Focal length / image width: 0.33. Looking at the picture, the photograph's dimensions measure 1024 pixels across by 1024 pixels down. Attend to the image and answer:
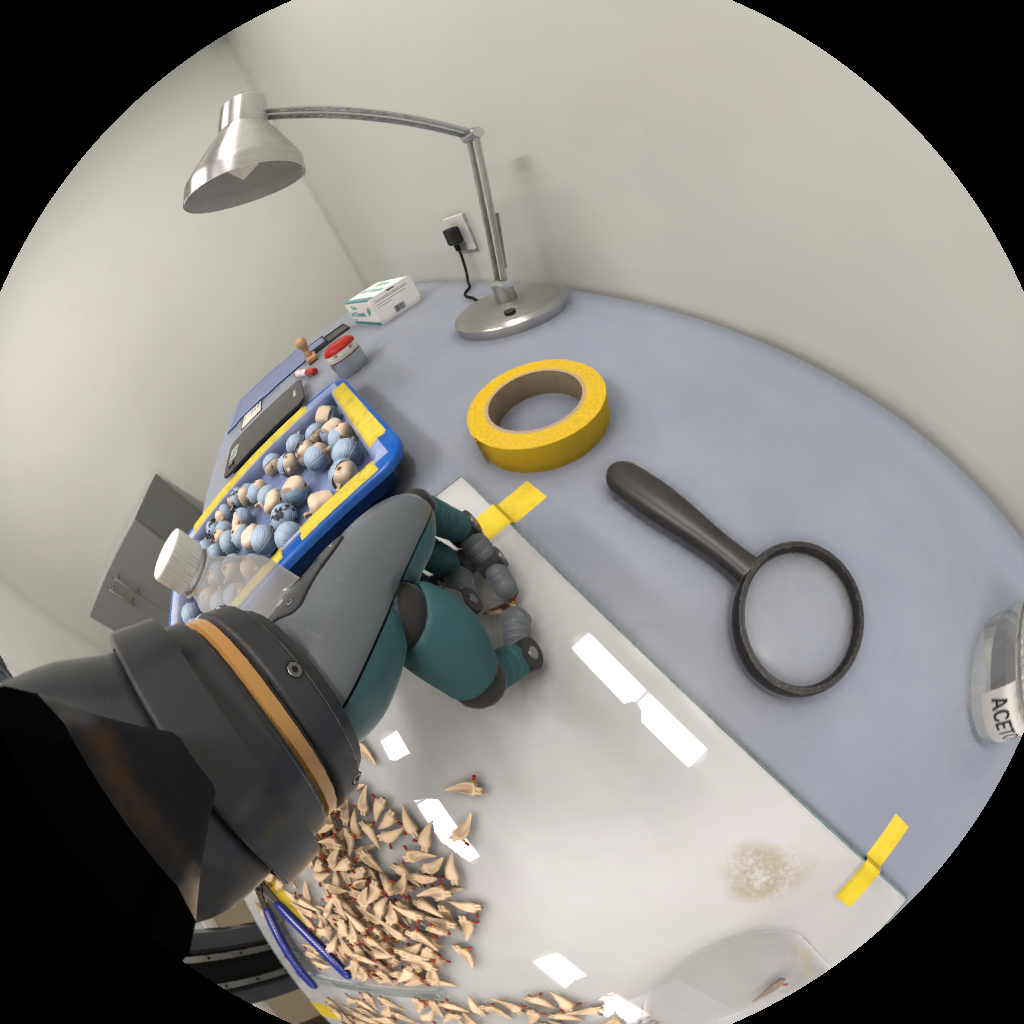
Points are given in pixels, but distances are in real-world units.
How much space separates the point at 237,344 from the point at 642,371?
1695mm

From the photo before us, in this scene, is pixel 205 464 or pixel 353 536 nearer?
pixel 353 536

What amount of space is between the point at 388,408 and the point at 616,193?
1.243 feet

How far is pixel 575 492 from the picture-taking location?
0.219 m

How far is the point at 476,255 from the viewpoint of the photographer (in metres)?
0.540

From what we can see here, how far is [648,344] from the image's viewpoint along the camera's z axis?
292 millimetres

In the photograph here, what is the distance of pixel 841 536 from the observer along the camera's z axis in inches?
5.37

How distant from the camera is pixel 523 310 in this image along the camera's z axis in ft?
1.240

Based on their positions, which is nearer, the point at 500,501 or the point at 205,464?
the point at 500,501

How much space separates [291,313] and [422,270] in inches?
34.63

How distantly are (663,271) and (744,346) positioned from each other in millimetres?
135

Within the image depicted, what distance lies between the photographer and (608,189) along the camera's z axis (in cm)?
24.7

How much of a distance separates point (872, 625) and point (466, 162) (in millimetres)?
731

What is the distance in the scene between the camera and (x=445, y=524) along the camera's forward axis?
154 mm

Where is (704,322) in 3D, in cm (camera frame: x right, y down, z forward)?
(21.6, -21.2, 29.2)

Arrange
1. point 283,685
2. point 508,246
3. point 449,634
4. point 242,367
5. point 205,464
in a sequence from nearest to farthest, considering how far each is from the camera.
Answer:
point 283,685
point 449,634
point 508,246
point 242,367
point 205,464

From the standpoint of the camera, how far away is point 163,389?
871 mm

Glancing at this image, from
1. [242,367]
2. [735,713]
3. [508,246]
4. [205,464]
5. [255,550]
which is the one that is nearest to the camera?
[735,713]

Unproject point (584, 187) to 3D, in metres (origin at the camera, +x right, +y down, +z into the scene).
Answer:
(0.088, -0.394, 0.265)

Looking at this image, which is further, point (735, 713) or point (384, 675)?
point (735, 713)

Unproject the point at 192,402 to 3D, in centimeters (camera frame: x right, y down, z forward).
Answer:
(-151.0, -51.7, 101.3)

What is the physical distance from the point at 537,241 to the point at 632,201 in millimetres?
200

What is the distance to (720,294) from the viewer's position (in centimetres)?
25.9
